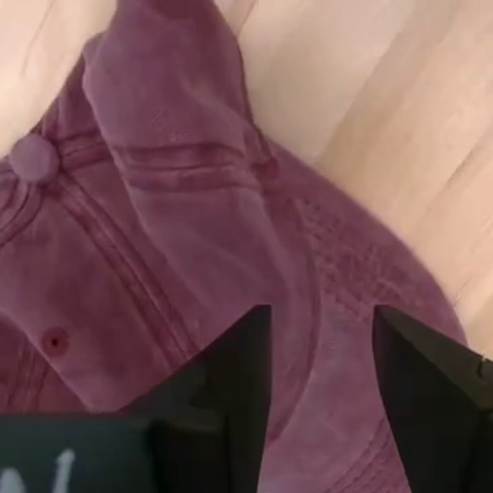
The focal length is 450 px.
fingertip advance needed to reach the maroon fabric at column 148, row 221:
4.3 cm
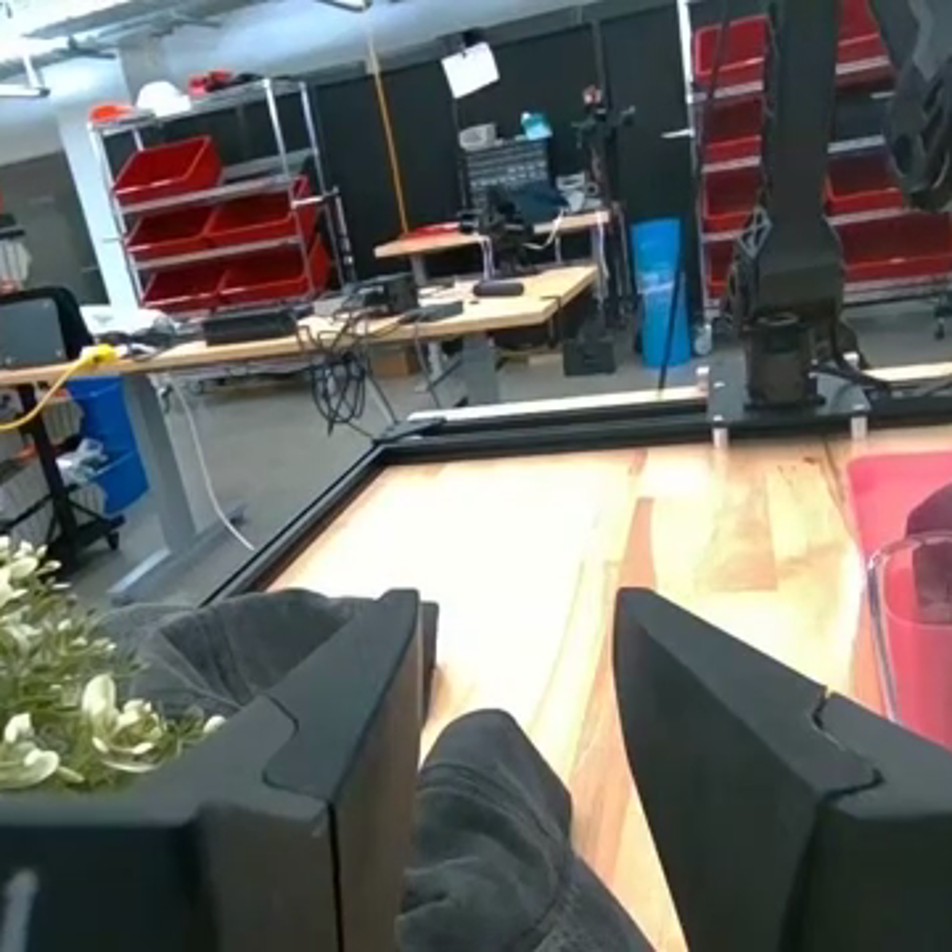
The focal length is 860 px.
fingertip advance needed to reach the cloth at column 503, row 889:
11.3 cm
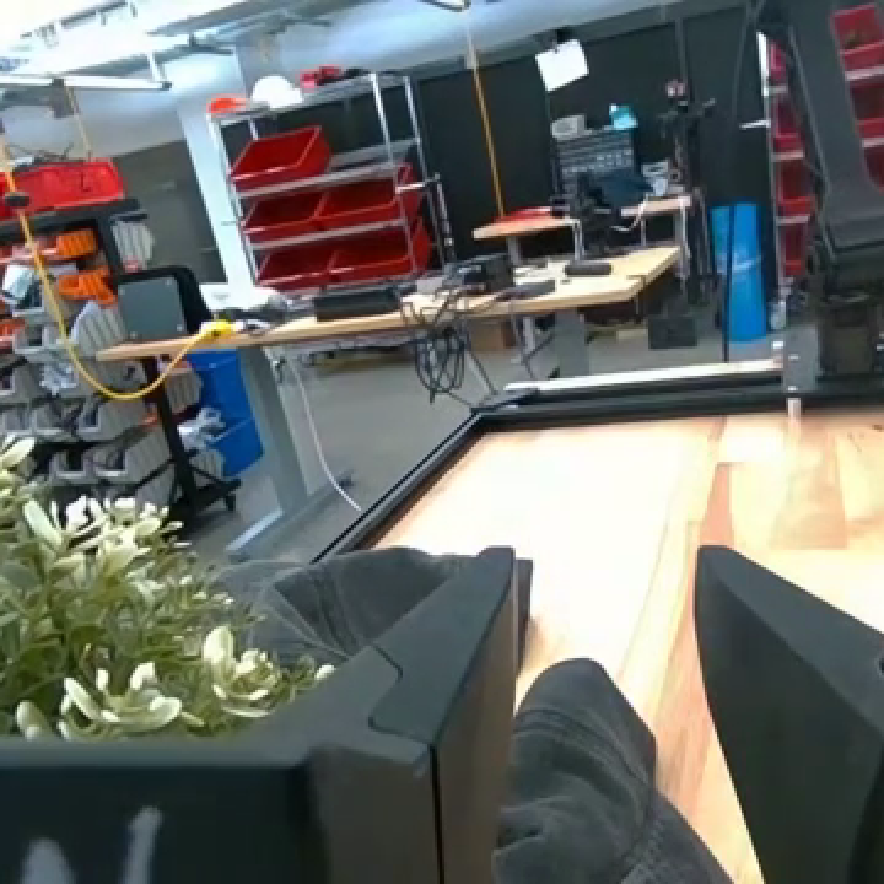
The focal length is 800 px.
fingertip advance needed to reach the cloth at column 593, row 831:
11.2 cm
